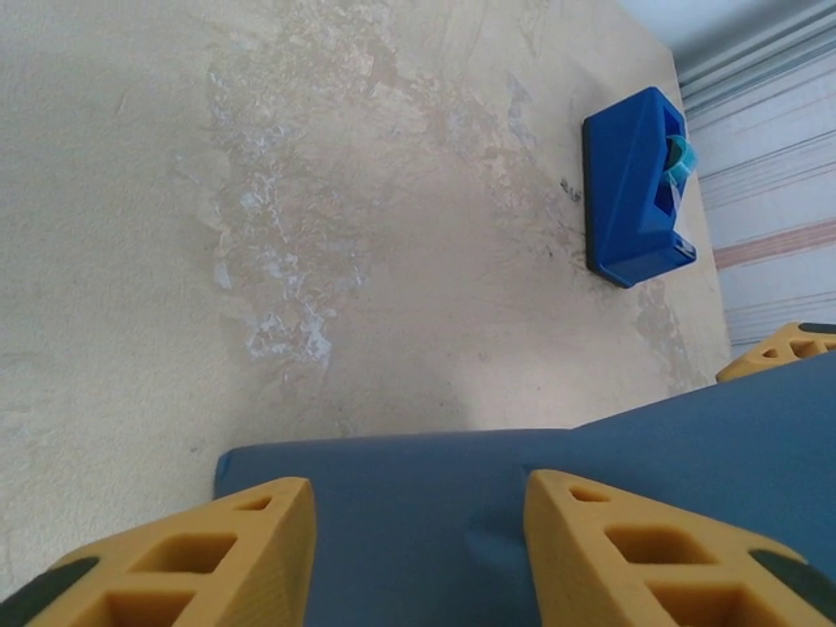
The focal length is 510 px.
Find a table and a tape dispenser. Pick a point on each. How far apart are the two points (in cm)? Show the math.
Table: at (393, 196), depth ≈ 29.2 cm
Tape dispenser: at (634, 183), depth ≈ 40.8 cm
Difference across the image ≈ 19.3 cm
Depth difference = 40.8 − 29.2 = 11.6 cm
Distance = √(difference across the image² + depth difference²) = √(19.3² + 11.6²) = 22.5 cm
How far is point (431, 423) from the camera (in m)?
0.278
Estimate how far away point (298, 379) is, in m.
0.231
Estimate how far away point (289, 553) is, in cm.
7.9
